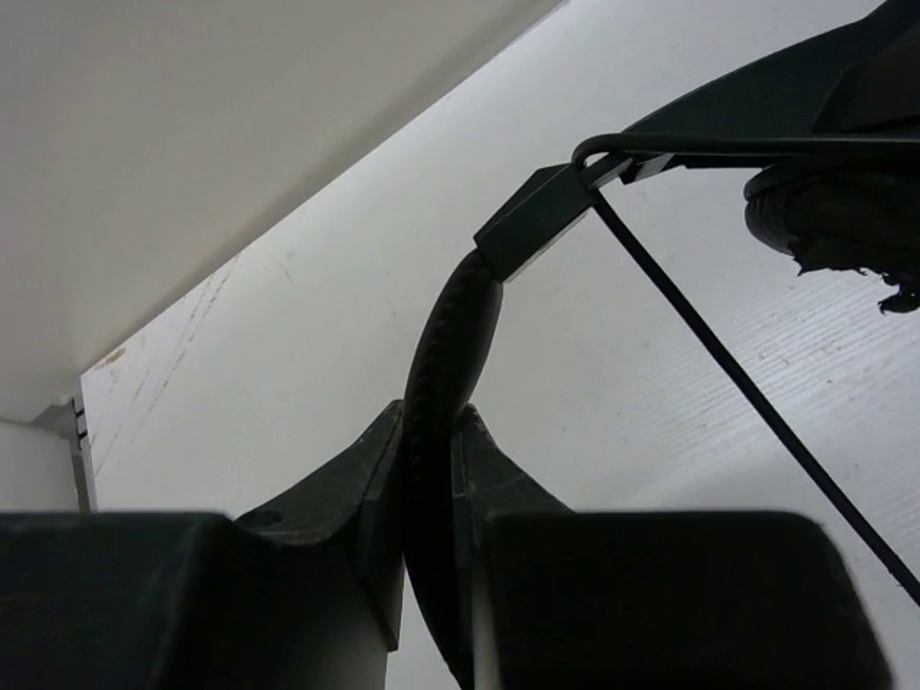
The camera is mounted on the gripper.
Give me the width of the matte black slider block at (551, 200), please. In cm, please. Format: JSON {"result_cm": 1.3}
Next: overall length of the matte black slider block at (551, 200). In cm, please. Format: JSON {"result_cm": 2.6}
